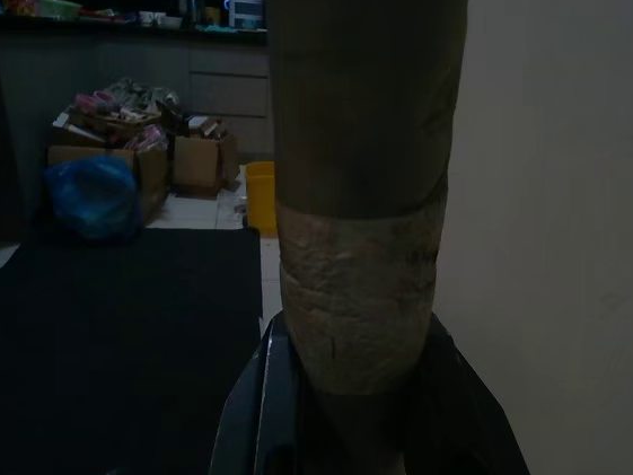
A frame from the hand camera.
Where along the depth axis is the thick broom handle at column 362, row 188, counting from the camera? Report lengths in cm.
It's about 5.9 centimeters away.
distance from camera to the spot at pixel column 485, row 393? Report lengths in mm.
I'd say 73 millimeters.
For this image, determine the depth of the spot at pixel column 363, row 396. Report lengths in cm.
Somewhere near 7.3 centimeters.
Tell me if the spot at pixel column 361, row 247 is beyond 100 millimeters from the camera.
No
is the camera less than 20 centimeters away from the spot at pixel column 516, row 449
Yes
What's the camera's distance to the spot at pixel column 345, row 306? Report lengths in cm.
I'd estimate 6.5 centimeters.
